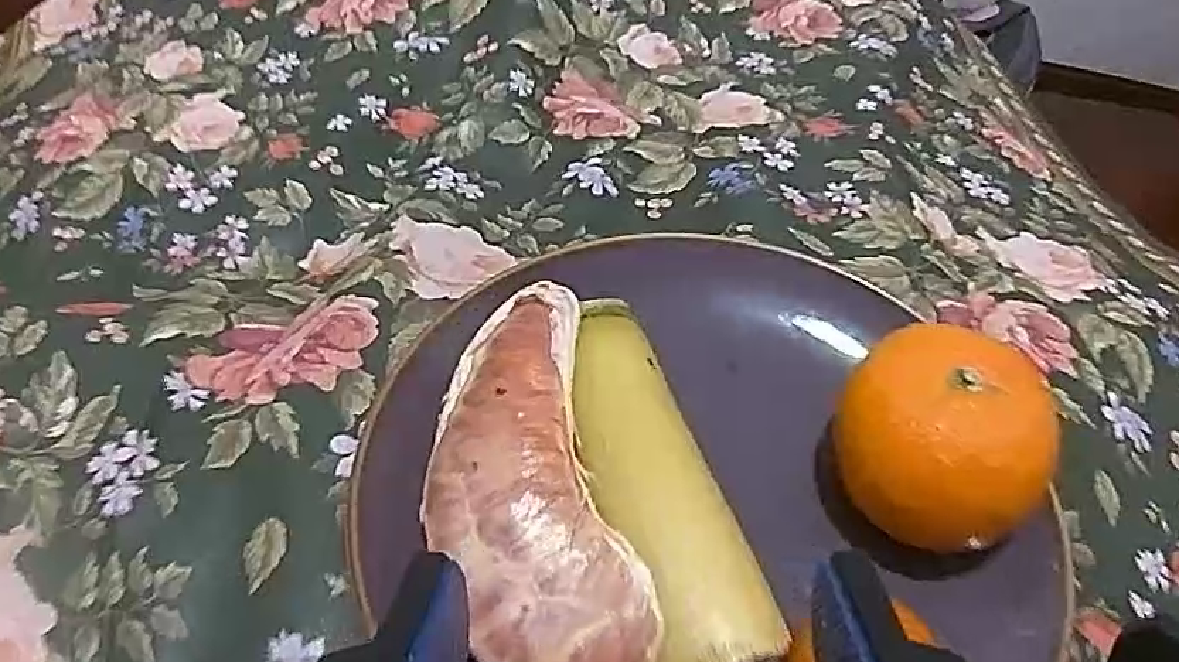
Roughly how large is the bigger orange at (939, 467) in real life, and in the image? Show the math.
Actual size ≈ 6.1 cm
Edge pixels: (922, 550), (968, 327)
Size in pixels = √((968 − 922)² + (550 − 327)²) = 228 px
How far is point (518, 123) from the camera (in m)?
0.385
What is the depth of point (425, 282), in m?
0.281
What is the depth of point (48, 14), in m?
0.423
